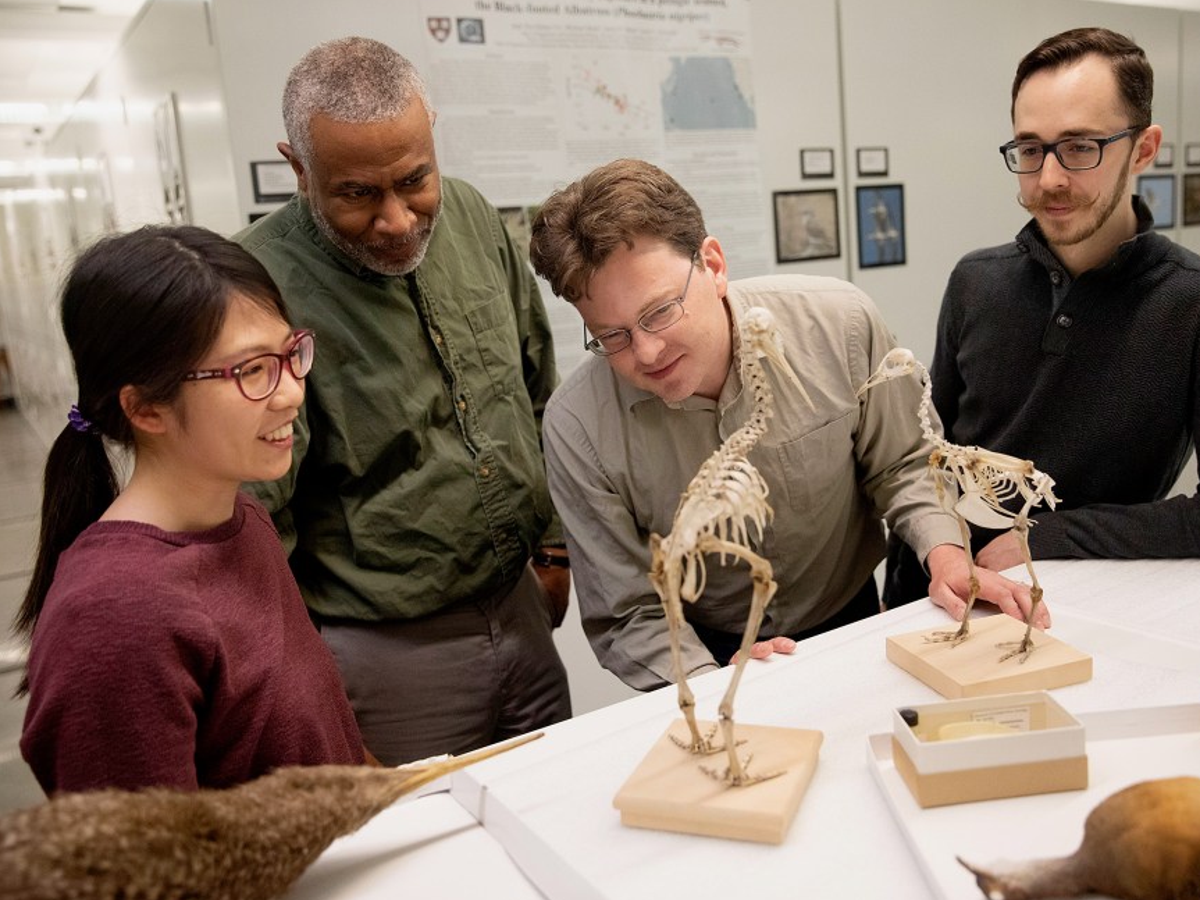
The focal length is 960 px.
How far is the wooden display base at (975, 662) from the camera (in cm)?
170.8
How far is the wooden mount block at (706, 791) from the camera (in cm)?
135.4
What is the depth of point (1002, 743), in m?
1.33
